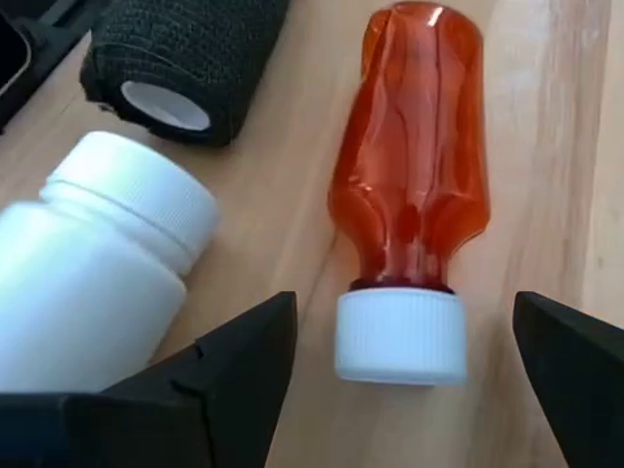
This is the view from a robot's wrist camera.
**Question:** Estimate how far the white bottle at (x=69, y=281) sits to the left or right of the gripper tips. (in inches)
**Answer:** Looks like 2.7 in to the left.

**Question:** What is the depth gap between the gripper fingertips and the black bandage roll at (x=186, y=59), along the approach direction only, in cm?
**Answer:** Around 2.4 cm forward.

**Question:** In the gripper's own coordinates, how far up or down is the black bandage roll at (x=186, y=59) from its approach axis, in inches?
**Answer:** The gripper's vertical error to the black bandage roll at (x=186, y=59), expressed in its own frame, is 2.4 in up.

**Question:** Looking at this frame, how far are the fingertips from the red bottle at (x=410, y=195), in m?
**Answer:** Roughly 0.030 m.

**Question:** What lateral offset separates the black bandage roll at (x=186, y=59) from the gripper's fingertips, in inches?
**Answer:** 2.3 in to the left to line up with the black bandage roll at (x=186, y=59).

